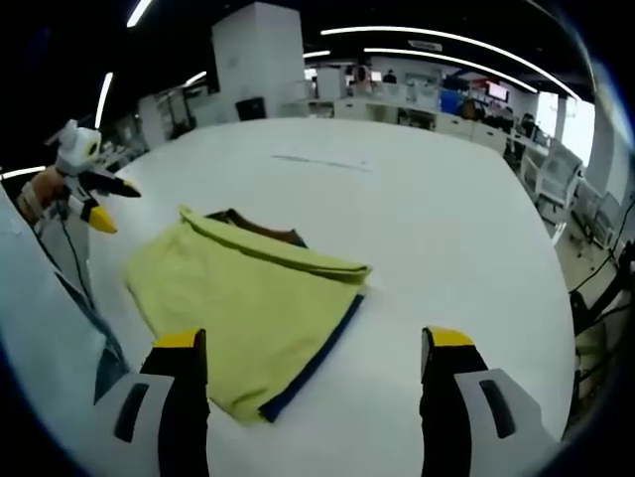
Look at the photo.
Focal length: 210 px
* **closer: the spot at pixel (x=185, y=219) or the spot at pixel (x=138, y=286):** The spot at pixel (x=138, y=286)
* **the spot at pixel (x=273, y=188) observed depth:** 16.1in
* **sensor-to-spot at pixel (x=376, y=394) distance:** 5.2in
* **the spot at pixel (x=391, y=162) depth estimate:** 18.5in
